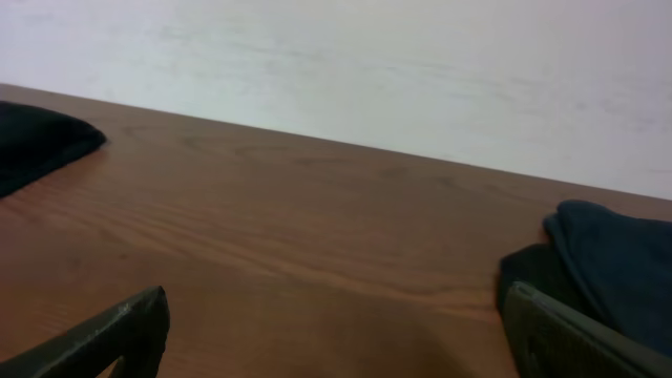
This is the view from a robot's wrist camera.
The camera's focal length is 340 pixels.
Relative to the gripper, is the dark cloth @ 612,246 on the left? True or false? False.
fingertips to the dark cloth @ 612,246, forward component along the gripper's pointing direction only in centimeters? 22.2 cm.
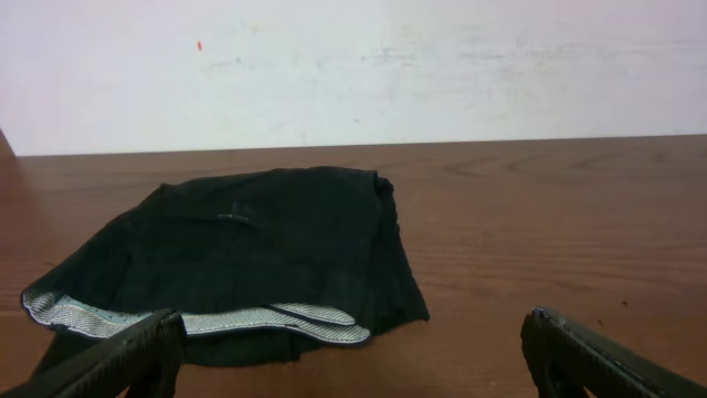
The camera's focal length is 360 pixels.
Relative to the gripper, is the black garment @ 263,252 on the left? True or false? True.
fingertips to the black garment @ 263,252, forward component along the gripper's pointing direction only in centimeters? 17.0 cm.
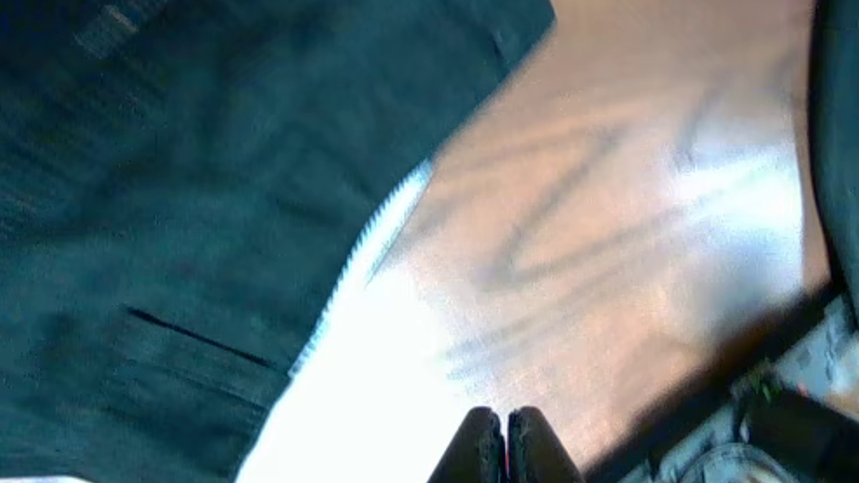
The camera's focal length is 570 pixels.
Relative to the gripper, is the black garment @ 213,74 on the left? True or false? True.
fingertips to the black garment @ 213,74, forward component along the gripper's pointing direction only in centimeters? 11.9 cm.
